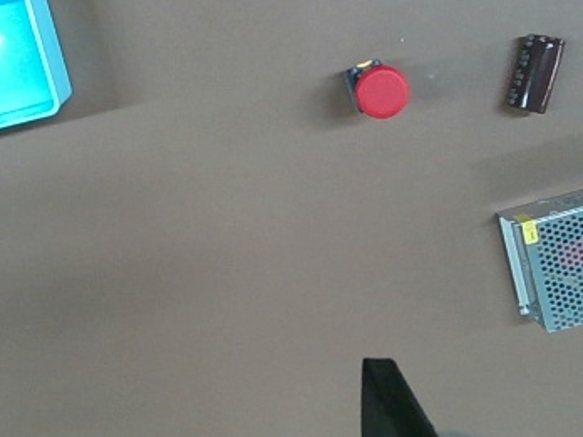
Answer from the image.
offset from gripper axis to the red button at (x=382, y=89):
13.1 centimeters right, then 6.5 centimeters up
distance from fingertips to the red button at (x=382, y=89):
34.5 centimeters
